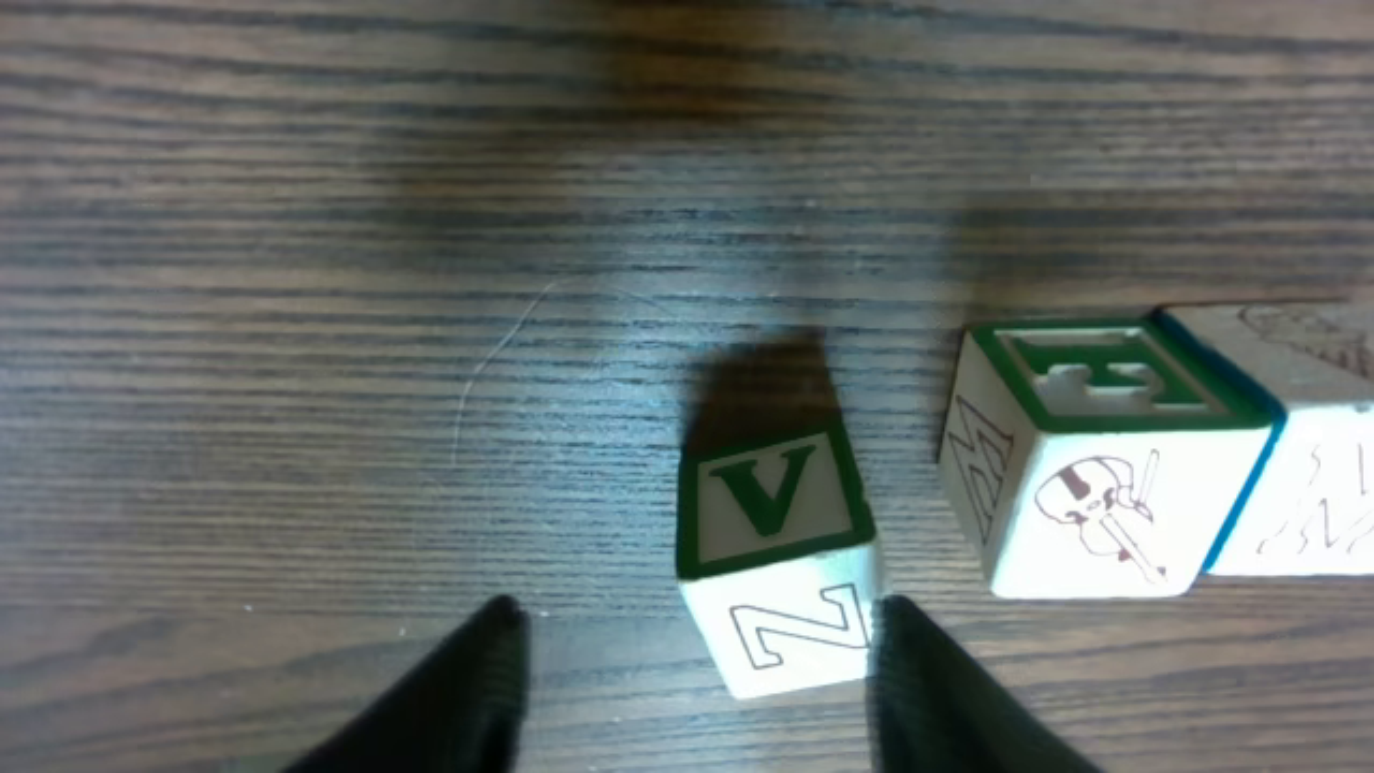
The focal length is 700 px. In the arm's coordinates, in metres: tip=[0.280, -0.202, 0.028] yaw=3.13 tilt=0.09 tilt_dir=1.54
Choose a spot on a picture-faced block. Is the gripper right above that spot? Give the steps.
Picture-faced block: pixel (1295, 346)
Going straight down, the gripper lands at: (682, 597)
Gap right in the image ≈ 0.085 m
Gap up in the image ≈ 0.034 m
Image right, in the arm's axes = (cos(yaw), sin(yaw)) = (cos(3.13), sin(3.13)) = (-1.000, 0.012)
Image up, in the arm's axes = (-sin(yaw), cos(yaw)) = (-0.012, -1.000)
Move = gap right × image right + gap up × image up = 0.085 × (-1.000, 0.012) + 0.034 × (-0.012, -1.000) = (-0.085, -0.033) m
Goal = tip + move = (0.280, -0.202) + (-0.085, -0.033) = (0.195, -0.235) m
Length of the move = √((-0.085)² + (-0.033)²) = 0.091 m
Lined up (within 0.02 m)? 0.091 ≥ 0.02, so no
